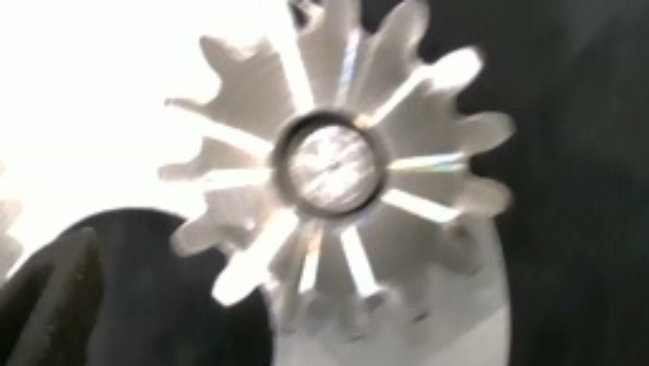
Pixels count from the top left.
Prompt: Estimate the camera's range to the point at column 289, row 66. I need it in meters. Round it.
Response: 0.12 metres.

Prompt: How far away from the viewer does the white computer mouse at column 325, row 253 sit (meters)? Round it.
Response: This image doesn't seem to have a white computer mouse in it.

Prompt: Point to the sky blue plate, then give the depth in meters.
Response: I can't find the sky blue plate in this picture.

